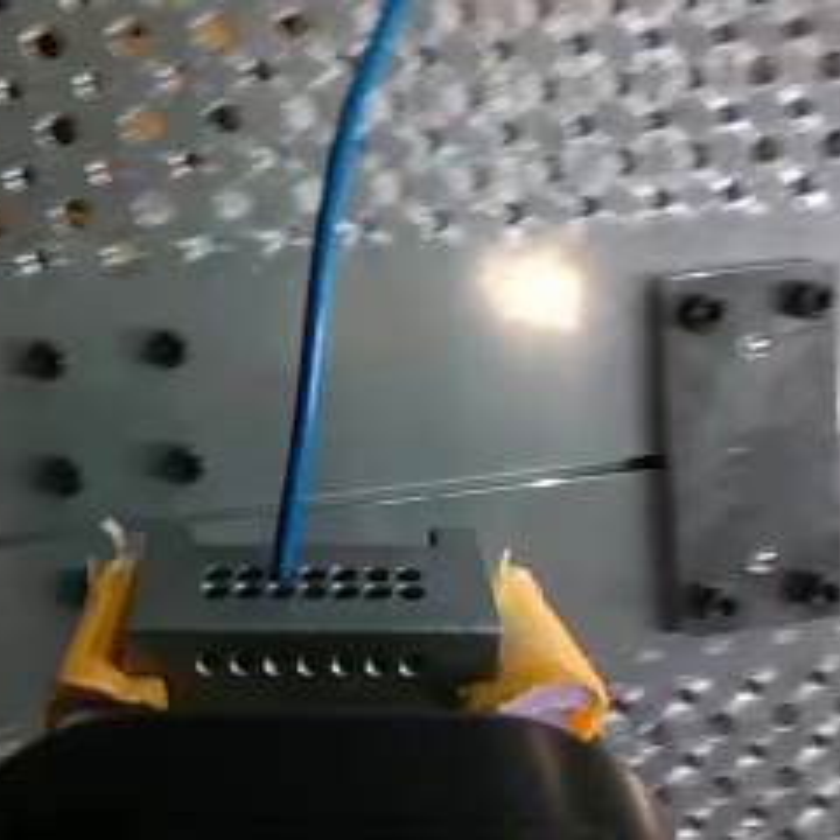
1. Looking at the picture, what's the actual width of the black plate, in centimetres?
about 5.1 centimetres
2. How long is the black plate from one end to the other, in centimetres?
about 10.0 centimetres
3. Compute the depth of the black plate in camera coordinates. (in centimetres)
about 28.7 centimetres
